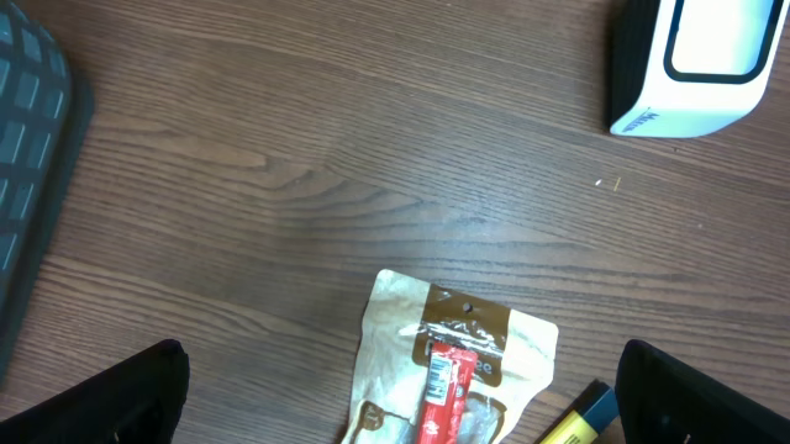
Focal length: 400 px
1. If the packet near x=421, y=315 and the yellow highlighter near x=594, y=413 swapped places, on which side of the yellow highlighter near x=594, y=413 would the packet near x=421, y=315 then be in the image, right or left?
Right.
2. If the yellow highlighter near x=594, y=413 gets towed away from the middle of the image, which side goes last, right or left?
Left.
3. Rejecting the object shown lower in the frame, which of the yellow highlighter near x=594, y=413 or the packet near x=421, y=315 would be chosen?
The packet.
